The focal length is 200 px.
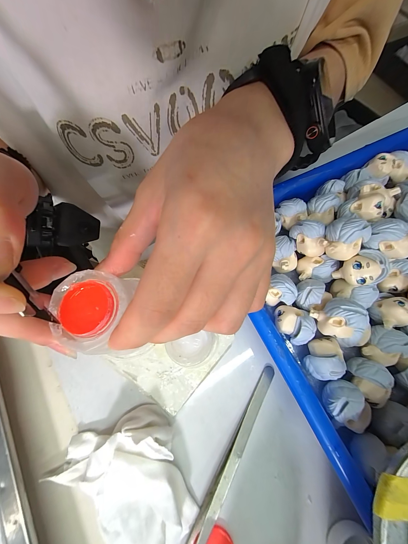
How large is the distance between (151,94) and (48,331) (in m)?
0.172

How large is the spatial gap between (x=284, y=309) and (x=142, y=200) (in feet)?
0.375

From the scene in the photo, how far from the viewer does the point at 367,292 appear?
0.142 m

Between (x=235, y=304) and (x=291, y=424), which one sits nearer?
(x=235, y=304)

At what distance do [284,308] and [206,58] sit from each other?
7.48 inches

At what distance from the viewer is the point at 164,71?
142 millimetres

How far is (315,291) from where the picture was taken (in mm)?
138

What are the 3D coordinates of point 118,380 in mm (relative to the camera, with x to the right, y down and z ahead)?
(-63, 81, 152)

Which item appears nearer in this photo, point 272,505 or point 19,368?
point 272,505

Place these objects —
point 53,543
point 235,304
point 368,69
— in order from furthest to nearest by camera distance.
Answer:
point 368,69, point 53,543, point 235,304

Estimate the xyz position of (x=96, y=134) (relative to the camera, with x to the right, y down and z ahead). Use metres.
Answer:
(-0.091, -0.116, 0.173)

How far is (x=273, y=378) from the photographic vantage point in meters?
0.153

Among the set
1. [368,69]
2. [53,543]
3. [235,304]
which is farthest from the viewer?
[368,69]

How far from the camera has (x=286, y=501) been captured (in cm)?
13.2

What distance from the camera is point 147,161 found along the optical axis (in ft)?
0.673

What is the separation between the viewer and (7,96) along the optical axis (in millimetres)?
165

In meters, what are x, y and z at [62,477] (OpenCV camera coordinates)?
(-0.090, 0.131, 0.130)

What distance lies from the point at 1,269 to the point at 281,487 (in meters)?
0.199

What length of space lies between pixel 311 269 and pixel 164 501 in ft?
0.563

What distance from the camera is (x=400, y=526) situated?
0.267ft

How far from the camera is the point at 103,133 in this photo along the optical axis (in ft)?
0.564

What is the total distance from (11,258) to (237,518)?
0.635 feet
